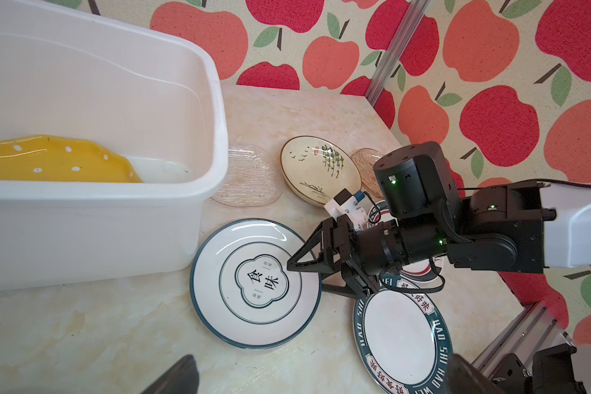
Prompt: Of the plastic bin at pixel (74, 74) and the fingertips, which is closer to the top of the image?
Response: the plastic bin at pixel (74, 74)

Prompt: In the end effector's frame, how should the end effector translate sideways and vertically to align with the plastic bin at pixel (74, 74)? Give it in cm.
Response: 27.4 left, 9.9 up

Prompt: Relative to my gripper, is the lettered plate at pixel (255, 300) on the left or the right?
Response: left

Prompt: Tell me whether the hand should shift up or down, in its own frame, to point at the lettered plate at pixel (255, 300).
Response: down

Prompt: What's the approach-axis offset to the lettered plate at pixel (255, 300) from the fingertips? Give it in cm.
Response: 21.0

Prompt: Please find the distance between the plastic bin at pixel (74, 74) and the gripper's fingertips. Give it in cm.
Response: 39.5

